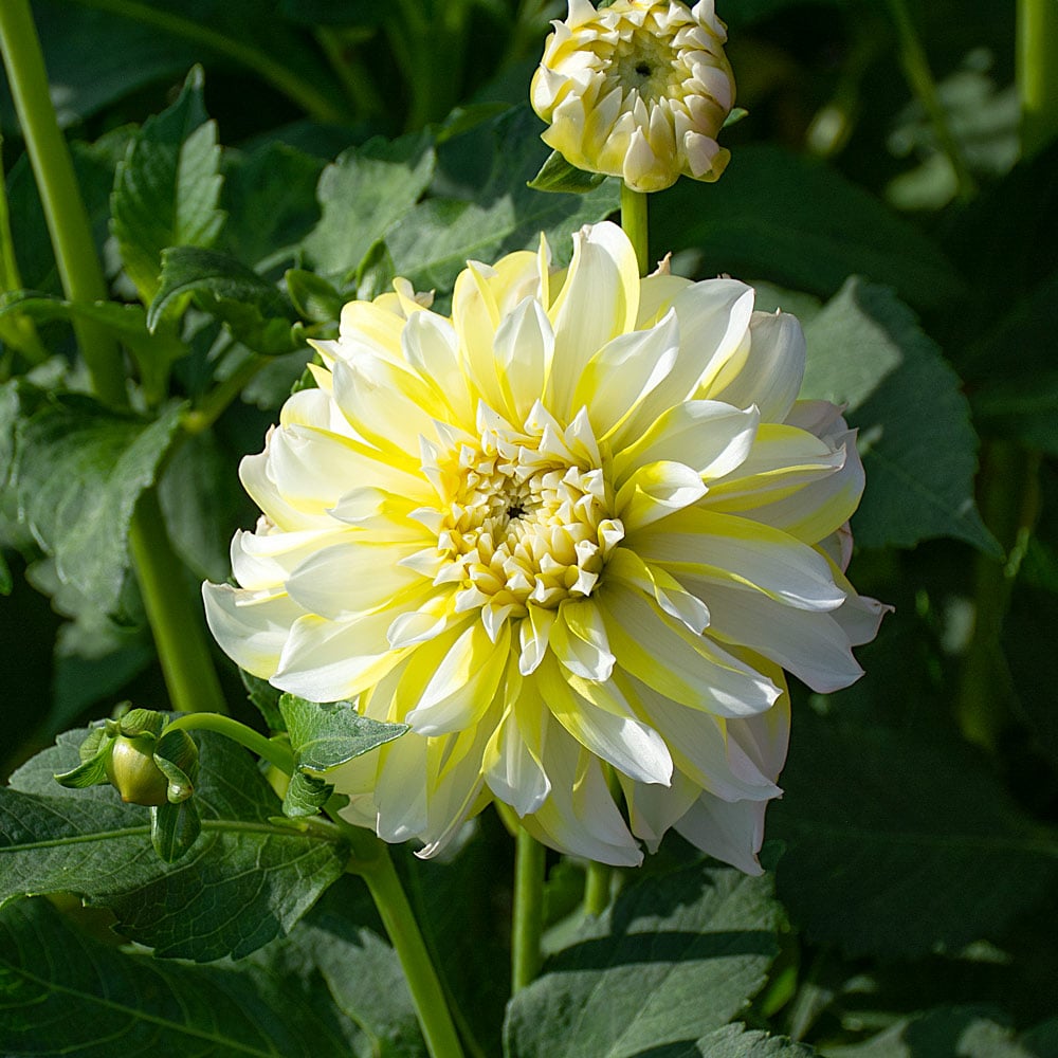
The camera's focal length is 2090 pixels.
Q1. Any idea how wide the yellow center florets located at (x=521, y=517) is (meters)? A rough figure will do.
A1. 0.04

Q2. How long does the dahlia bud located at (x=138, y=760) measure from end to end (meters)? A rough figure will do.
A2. 0.03

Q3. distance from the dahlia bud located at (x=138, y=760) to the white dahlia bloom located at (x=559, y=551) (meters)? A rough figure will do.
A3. 0.11

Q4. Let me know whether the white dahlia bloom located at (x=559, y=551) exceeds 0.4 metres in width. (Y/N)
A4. N

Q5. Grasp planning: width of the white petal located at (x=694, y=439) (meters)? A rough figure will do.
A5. 0.02

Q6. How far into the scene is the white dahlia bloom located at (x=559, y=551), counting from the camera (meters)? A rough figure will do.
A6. 0.50

